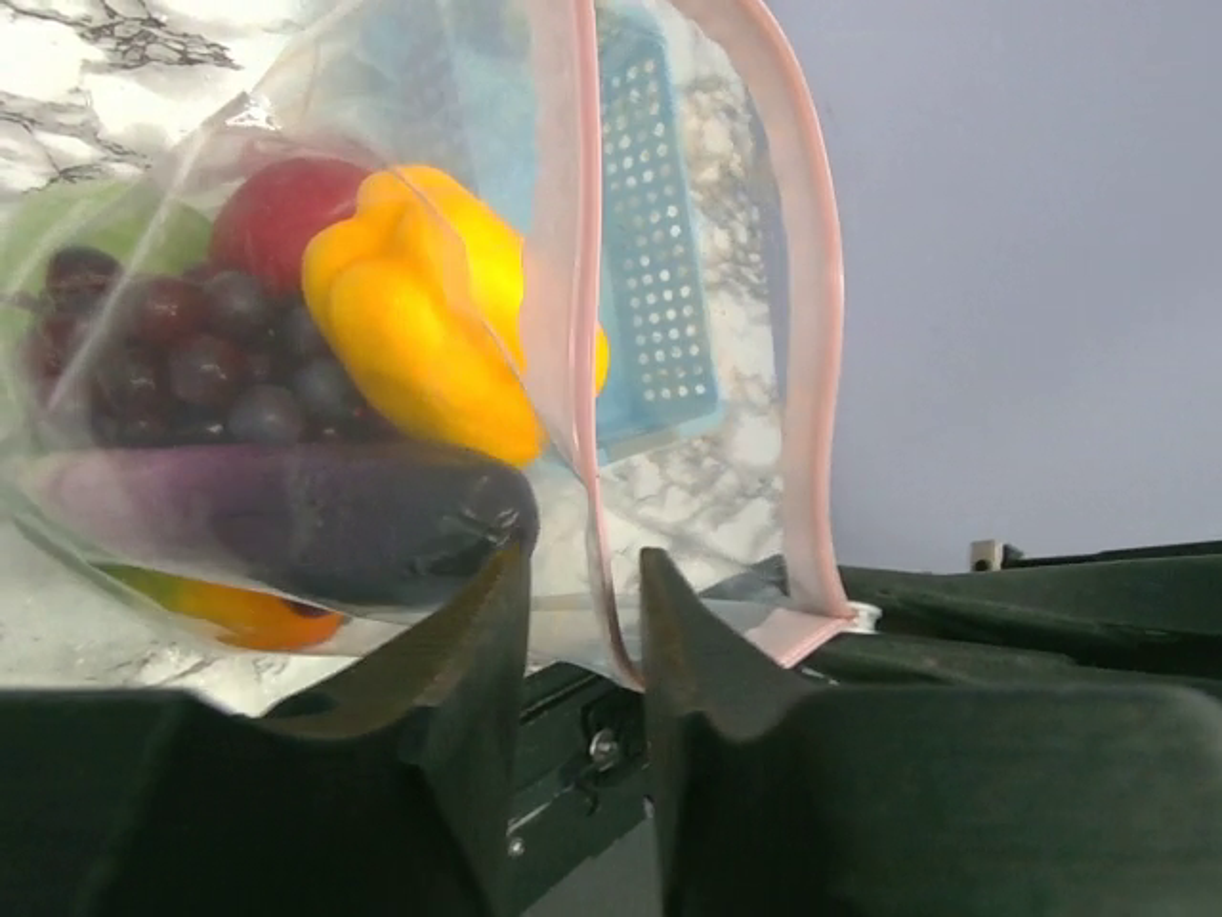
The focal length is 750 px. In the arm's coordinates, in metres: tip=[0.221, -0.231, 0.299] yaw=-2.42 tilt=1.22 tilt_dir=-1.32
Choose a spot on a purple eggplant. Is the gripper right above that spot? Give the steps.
Purple eggplant: at (379, 524)
Going straight down, the gripper lands at: (100, 556)
Error right in the picture ≈ -0.015 m (as if seen from straight overhead; perspective puts the point's pixel right of the landing spot)
Error up in the picture ≈ 0.009 m
Picture right, in the arm's axes = (cos(yaw), sin(yaw)) = (cos(-2.42), sin(-2.42)) = (-0.751, -0.661)
Picture up, in the arm's axes = (-sin(yaw), cos(yaw)) = (0.661, -0.751)
Move = error right · picture right + error up · picture up = -0.015 · (-0.751, -0.661) + 0.009 · (0.661, -0.751) = (0.017, 0.003) m
Target = tip + move = (0.221, -0.231) + (0.017, 0.003) = (0.238, -0.228) m
Length of the move = √(0.017² + 0.003²) = 0.017 m
Lined up (within 0.02 m)? 0.017 < 0.02, so yes
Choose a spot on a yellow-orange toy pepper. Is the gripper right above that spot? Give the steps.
Yellow-orange toy pepper: at (413, 295)
Going straight down, the gripper lands at: (100, 556)
Error right in the picture ≈ 0.002 m
Error up in the picture ≈ 0.070 m
Picture right, in the arm's axes = (cos(yaw), sin(yaw)) = (cos(-2.42), sin(-2.42)) = (-0.751, -0.661)
Picture up, in the arm's axes = (-sin(yaw), cos(yaw)) = (0.661, -0.751)
Move = error right · picture right + error up · picture up = 0.002 · (-0.751, -0.661) + 0.070 · (0.661, -0.751) = (0.045, -0.054) m
Target = tip + move = (0.221, -0.231) + (0.045, -0.054) = (0.266, -0.285) m
Length of the move = √(0.045² + (-0.054)²) = 0.070 m
Lined up (within 0.02 m)? 0.070 ≥ 0.02, so no
